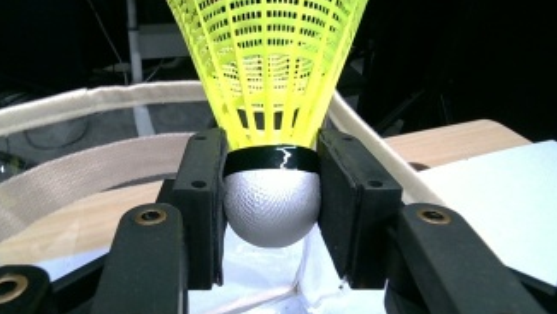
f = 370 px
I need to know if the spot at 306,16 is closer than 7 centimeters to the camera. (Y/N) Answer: N.
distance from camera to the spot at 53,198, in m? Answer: 0.180 meters.
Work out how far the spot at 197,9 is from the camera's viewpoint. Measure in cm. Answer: 8.9 centimeters.
